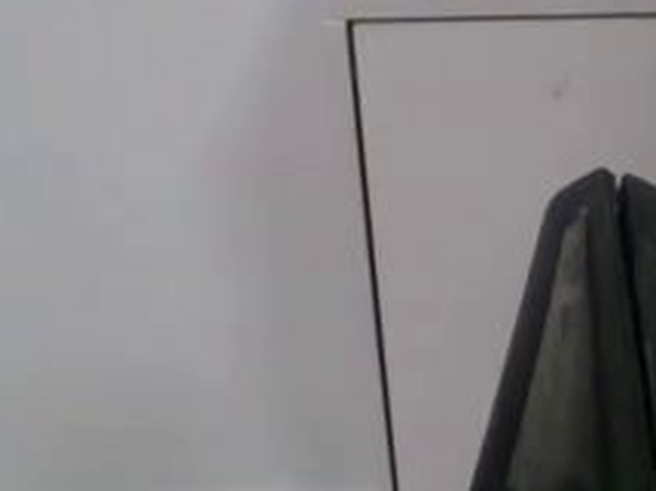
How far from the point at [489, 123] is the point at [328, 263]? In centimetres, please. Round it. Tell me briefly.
Close to 53 cm.
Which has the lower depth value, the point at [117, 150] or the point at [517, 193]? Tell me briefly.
Should be the point at [517, 193].
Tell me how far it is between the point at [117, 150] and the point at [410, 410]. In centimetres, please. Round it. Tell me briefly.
Looks like 43 cm.
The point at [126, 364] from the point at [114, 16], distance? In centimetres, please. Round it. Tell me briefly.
Straight line: 40 cm.
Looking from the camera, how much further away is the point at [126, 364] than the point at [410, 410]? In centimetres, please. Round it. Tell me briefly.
About 50 cm further away.
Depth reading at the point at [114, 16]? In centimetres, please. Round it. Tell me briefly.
The depth is 80 cm.
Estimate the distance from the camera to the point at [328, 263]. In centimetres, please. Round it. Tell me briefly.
Somewhere near 96 cm.
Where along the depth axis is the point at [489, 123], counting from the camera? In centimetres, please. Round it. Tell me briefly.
That's 44 cm.
